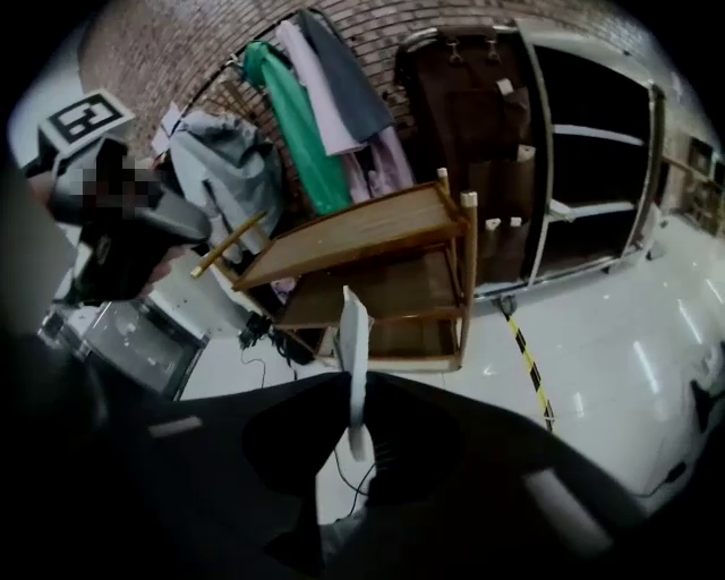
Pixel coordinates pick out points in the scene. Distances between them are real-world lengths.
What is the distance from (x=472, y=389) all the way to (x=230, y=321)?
1.874 metres

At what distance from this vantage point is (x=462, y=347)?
0.494 metres

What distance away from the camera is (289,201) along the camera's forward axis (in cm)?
95.6

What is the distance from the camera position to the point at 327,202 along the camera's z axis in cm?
53.2

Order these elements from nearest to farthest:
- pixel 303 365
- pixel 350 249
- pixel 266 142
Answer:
pixel 350 249 < pixel 266 142 < pixel 303 365

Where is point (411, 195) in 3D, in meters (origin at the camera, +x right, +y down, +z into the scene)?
(0.135, -0.255, 0.426)

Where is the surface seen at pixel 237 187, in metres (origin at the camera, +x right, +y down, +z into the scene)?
(-0.572, -0.461, 0.611)

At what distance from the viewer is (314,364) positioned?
946mm

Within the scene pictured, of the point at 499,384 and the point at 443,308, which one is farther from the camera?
the point at 499,384

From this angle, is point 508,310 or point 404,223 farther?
point 508,310

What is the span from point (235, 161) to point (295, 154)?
472 mm

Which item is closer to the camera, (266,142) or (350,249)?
(350,249)

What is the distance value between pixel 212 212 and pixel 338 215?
0.537 meters

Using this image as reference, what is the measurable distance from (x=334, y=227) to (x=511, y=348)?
2.843ft

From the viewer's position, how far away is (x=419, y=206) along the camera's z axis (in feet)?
1.165

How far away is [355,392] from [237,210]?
79.4 cm

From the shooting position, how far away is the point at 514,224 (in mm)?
415

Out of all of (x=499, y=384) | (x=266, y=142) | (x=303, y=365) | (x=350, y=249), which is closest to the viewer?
(x=350, y=249)

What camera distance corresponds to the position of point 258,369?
1.110 metres

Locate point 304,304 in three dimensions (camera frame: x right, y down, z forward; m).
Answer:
(-0.229, 0.063, 0.648)

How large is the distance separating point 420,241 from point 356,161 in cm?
48.7

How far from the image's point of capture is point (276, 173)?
0.783m

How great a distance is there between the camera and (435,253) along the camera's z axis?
21.78 inches
